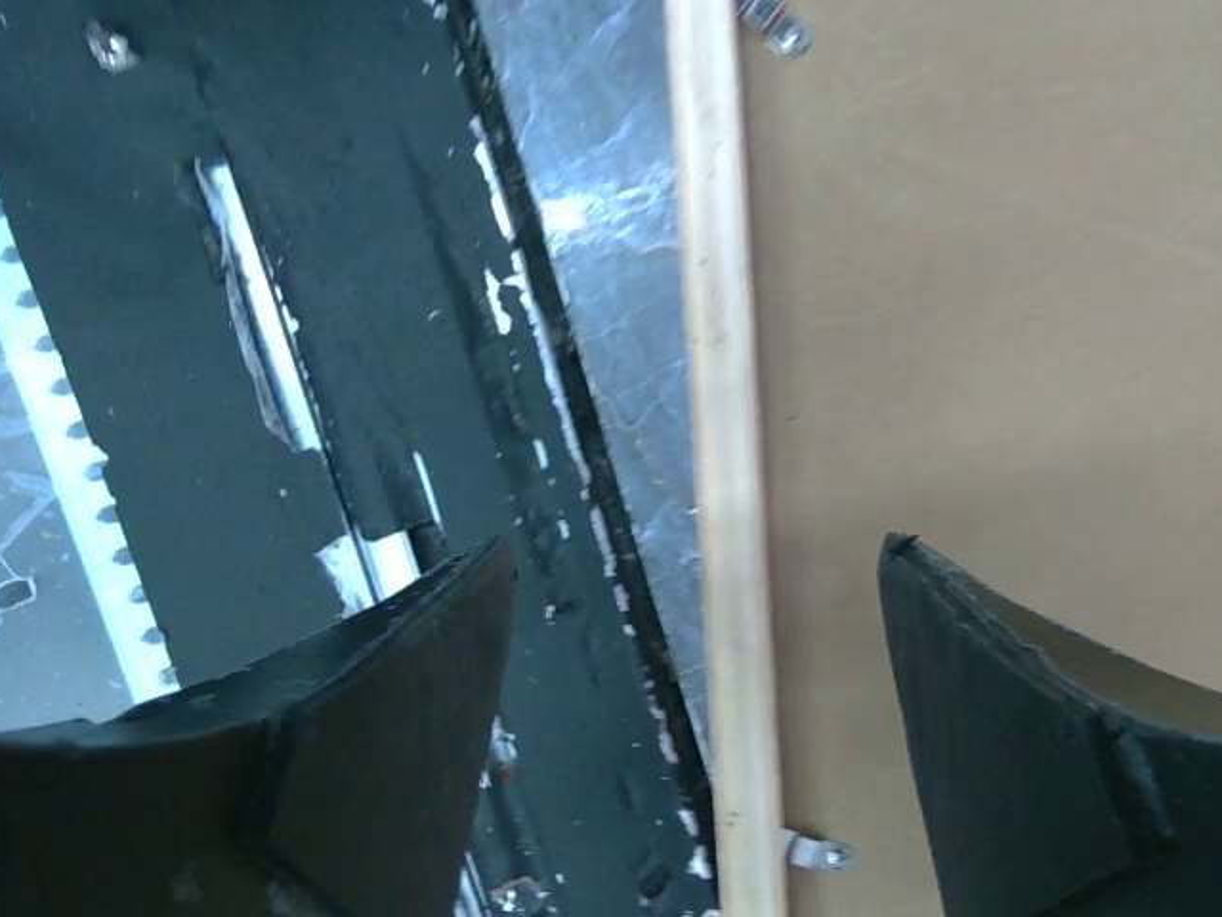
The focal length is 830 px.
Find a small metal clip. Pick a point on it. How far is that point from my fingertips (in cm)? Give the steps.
Where the fingertips would meet: pixel (695, 554), depth ≈ 15.0 cm
Small metal clip: pixel (812, 854), depth ≈ 20.7 cm
Ahead = object depth - fingertip depth = 20.7 - 15.0 = 5.7 cm
Right of the fingertips ≈ 2.9 cm
Down from the fingertips ≈ 8.2 cm
Total distance = √(ahead² + right² + down²) = √(5.7² + 2.9² + 8.2²) = 10.4 cm
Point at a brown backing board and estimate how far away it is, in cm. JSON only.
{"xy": [1138, 218], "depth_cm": 20.4}
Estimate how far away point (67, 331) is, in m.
0.20
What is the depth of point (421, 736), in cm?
9.7
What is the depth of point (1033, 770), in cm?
7.9
